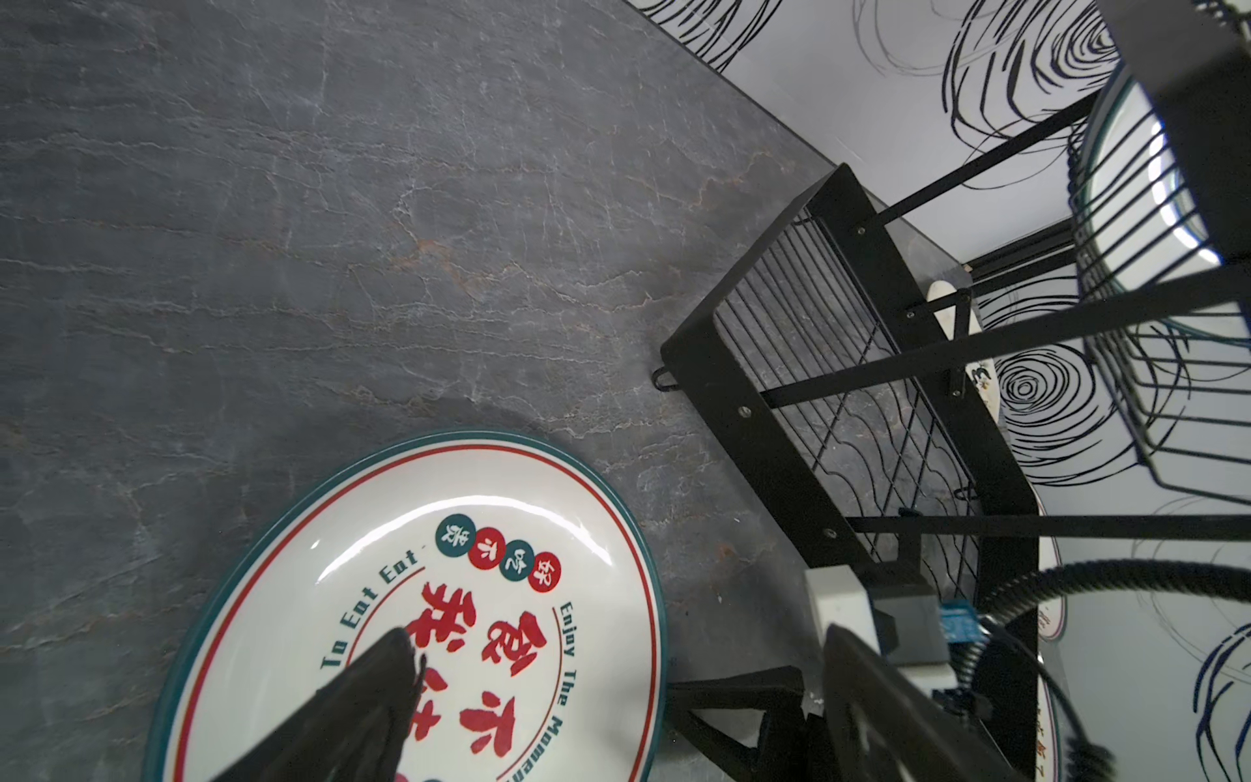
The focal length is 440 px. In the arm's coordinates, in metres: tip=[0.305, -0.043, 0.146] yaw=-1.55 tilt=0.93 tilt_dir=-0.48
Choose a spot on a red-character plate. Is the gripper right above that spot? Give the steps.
Red-character plate: pixel (471, 541)
Where the gripper would land: (456, 595)
Gap right in the image ~ 0.004 m
Gap up in the image ~ 0.023 m
Image right, in the arm's axes = (cos(yaw), sin(yaw)) = (cos(-1.55), sin(-1.55)) = (0.021, -1.000)
Image up, in the arm's axes = (-sin(yaw), cos(yaw)) = (1.000, 0.021)
Move = gap right * image right + gap up * image up = 0.004 * (0.021, -1.000) + 0.023 * (1.000, 0.021) = (0.023, -0.004) m
Goal = tip + move = (0.305, -0.043) + (0.023, -0.004) = (0.328, -0.047) m
Distance to move = sqrt(0.023**2 + (-0.004)**2) = 0.023 m
Lined up (within 0.02 m)? 0.023 >= 0.02, so no
